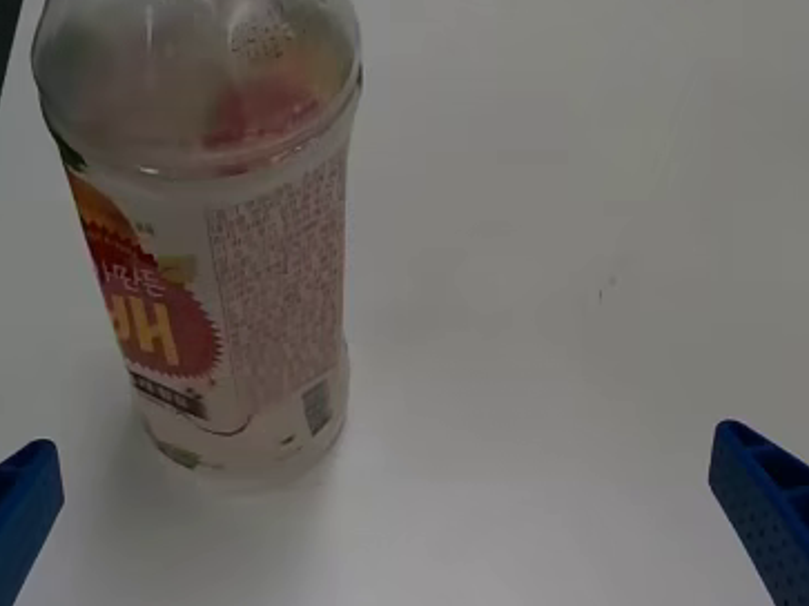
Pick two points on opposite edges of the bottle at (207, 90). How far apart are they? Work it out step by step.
Actual size ≈ 6.1 cm
Edges: (39, 90), (359, 90)
Size in the image = 359 − 39 = 320 px
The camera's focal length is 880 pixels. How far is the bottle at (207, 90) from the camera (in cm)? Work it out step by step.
Depth = focal length × actual size ÷ size in the image = 880 × 6.1 ÷ 320 = 16.8 cm
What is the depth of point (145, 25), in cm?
15.0
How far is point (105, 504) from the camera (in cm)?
25.3
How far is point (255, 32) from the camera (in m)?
0.15
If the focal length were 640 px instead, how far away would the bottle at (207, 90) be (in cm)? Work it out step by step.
Depth = focal length × actual size ÷ size in the image = 640 × 6.1 ÷ 320 = 12.2 cm
